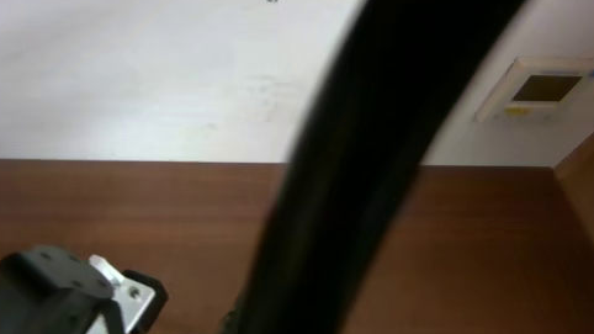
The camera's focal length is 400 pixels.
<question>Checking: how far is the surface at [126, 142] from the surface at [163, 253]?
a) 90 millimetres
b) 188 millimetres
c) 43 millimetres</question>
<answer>b) 188 millimetres</answer>
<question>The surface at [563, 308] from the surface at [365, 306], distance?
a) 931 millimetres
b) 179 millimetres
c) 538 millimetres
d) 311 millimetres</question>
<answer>d) 311 millimetres</answer>
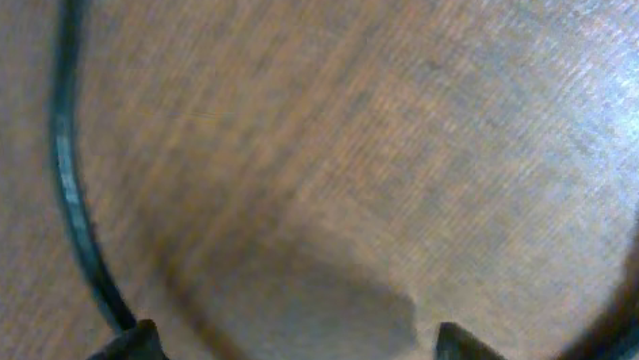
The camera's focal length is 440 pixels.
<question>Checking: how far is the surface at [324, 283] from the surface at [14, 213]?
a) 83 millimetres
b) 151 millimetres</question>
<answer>a) 83 millimetres</answer>
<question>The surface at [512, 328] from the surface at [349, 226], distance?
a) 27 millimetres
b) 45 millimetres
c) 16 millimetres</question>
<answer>b) 45 millimetres</answer>
